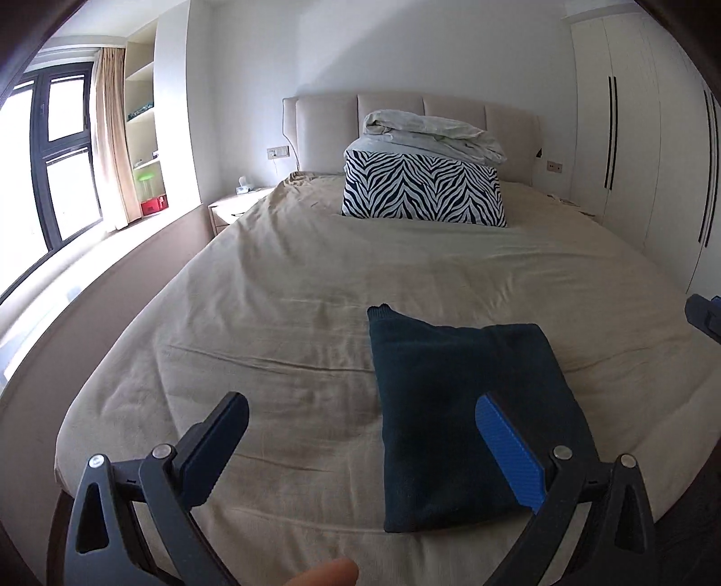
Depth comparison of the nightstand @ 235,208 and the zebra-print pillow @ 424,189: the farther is the nightstand.
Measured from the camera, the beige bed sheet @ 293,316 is 450 mm away.
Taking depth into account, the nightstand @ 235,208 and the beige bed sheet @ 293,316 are 1479 mm apart.
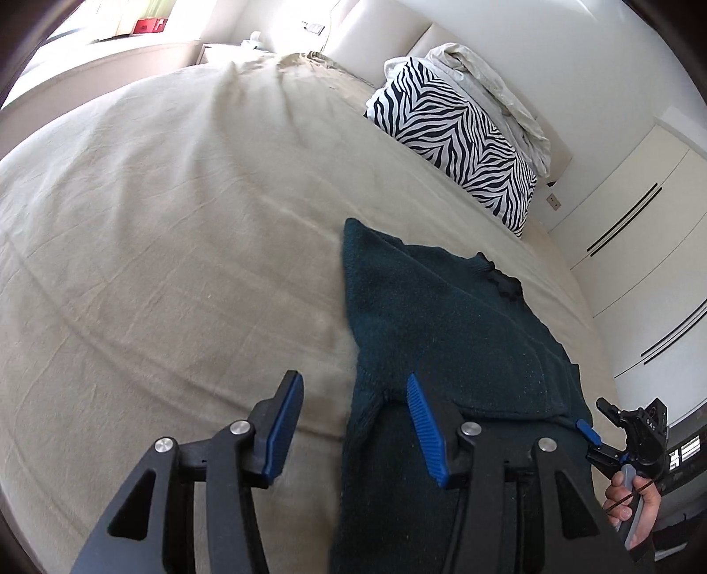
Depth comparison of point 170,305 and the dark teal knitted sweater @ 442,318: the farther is the dark teal knitted sweater @ 442,318.
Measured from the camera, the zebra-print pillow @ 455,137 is 593 mm away.
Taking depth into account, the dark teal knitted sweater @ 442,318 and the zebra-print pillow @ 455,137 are 623 mm apart.
